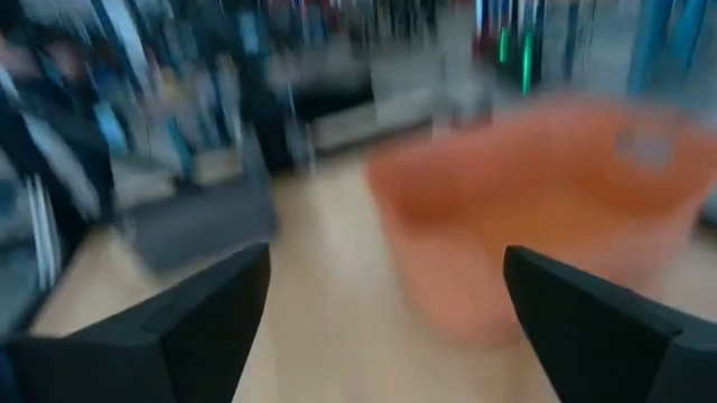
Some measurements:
Which is more close to camera, the point at x=673, y=28 or the point at x=206, y=289? Tell me briefly.
The nearer one is the point at x=206, y=289.
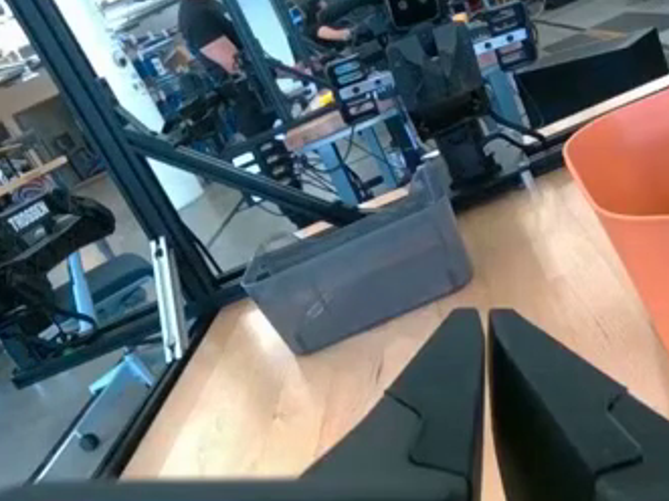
Which is more close to camera, the point at x=603, y=324 or the point at x=421, y=231? Tell me briefly.
The nearer one is the point at x=603, y=324.
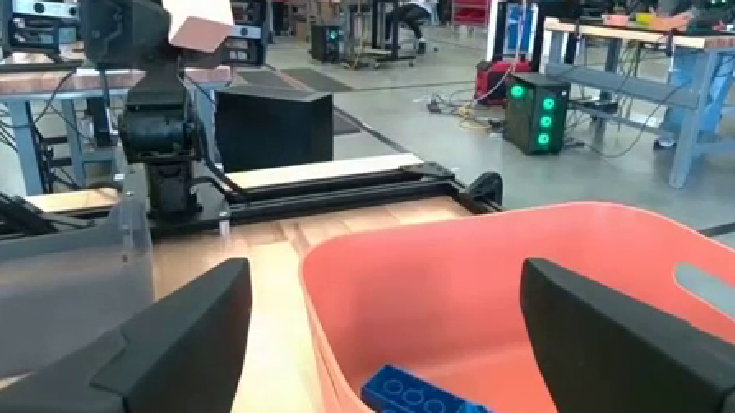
Which is more close to camera, the point at x=372, y=89 or the point at x=244, y=385? Tell me briefly.
The nearer one is the point at x=244, y=385.
